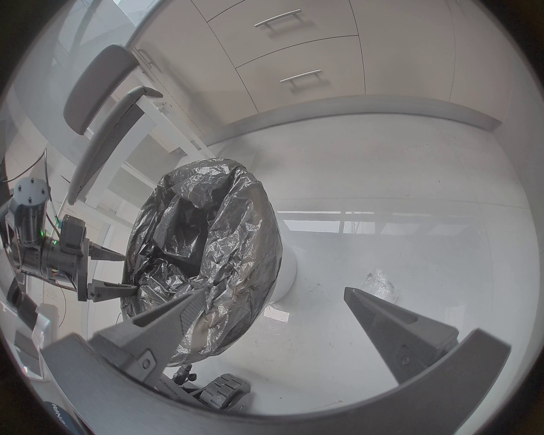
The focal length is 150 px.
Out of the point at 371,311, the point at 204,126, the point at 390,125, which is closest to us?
the point at 371,311

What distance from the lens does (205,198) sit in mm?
167

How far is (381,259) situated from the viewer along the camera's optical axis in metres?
0.277

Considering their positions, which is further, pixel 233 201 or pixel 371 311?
pixel 233 201

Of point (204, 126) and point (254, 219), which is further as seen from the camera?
point (204, 126)

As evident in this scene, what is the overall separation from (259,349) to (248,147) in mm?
777

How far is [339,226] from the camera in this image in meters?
0.350

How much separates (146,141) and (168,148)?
166mm

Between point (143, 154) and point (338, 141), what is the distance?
45.28 inches

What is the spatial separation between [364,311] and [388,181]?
422mm

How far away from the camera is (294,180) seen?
0.470 metres

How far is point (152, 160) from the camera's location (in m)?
0.808

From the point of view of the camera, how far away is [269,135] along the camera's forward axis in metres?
0.659

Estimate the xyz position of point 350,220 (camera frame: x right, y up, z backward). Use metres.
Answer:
(0.198, -0.008, -0.345)

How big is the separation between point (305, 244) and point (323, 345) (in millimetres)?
239

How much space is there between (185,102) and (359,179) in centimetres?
84.8

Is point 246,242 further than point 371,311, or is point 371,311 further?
point 246,242

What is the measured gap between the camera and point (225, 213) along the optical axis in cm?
14.1

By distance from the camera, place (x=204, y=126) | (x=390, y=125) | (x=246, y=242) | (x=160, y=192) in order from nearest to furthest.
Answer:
(x=246, y=242) → (x=160, y=192) → (x=390, y=125) → (x=204, y=126)

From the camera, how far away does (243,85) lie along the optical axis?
18.44 inches

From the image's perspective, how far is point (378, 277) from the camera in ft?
0.867

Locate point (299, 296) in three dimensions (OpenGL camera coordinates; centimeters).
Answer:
(6.2, -18.3, -31.2)

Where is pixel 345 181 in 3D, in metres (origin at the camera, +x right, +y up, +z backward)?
(0.214, 0.106, -0.399)
